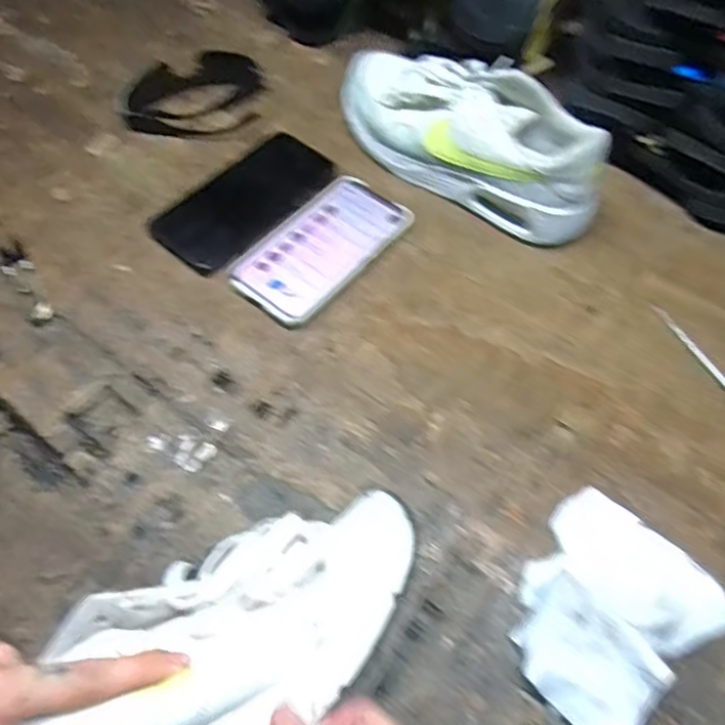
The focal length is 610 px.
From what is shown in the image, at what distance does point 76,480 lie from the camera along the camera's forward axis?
419 mm

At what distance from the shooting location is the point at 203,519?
407mm

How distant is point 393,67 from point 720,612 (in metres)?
0.52

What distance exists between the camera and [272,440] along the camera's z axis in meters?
0.44

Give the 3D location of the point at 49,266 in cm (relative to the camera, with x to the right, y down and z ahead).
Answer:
(-26.4, -8.1, 51.6)

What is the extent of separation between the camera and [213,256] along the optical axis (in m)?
0.52

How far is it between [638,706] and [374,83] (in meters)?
0.54

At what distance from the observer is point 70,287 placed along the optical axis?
0.50 m

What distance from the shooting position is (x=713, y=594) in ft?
1.24

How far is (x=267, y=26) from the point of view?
2.357 feet

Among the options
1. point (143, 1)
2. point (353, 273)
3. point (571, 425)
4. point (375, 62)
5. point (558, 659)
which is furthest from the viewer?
point (143, 1)

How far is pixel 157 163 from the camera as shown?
582mm

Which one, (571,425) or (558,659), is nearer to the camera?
(558,659)

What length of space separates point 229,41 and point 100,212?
0.30m

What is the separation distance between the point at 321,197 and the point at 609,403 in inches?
11.96

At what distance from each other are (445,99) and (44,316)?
0.38m

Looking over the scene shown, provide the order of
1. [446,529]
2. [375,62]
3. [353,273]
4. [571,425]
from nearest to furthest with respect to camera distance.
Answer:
[446,529], [571,425], [353,273], [375,62]

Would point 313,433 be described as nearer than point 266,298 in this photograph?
Yes

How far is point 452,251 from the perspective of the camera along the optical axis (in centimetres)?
54.2

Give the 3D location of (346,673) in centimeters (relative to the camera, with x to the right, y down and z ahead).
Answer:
(-0.7, 13.9, 27.3)

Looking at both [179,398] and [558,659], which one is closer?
[558,659]

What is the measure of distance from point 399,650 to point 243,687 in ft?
0.41

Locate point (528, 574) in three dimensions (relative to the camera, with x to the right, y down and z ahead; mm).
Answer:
(105, 134, 388)
